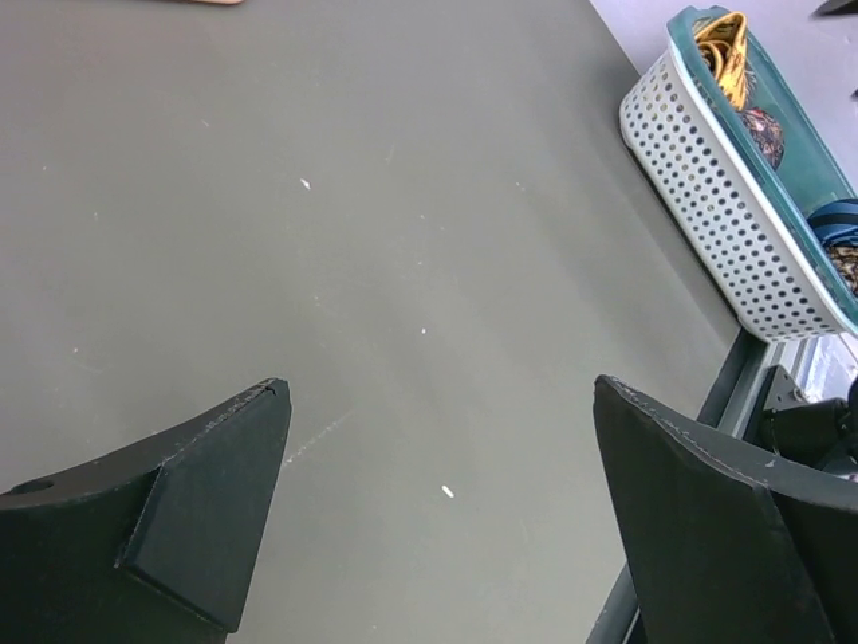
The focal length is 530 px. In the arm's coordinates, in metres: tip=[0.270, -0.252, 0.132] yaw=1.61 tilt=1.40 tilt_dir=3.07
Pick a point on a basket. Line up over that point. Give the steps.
Basket: pixel (723, 175)
Where the gripper would land: (301, 470)
Gap right in the image ≈ 0.332 m
Gap up in the image ≈ 0.292 m
Image right, in the arm's axes = (cos(yaw), sin(yaw)) = (cos(1.61), sin(1.61)) = (-0.039, 0.999)
Image up, in the arm's axes = (-sin(yaw), cos(yaw)) = (-0.999, -0.039)
Move = gap right × image right + gap up × image up = 0.332 × (-0.039, 0.999) + 0.292 × (-0.999, -0.039) = (-0.305, 0.320) m
Goal = tip + move = (0.270, -0.252) + (-0.305, 0.320) = (-0.035, 0.068) m
Length of the move = √((-0.305)² + 0.320²) = 0.442 m
Lined up to begin with (within 0.02 m)? 0.442 ≥ 0.02, so no
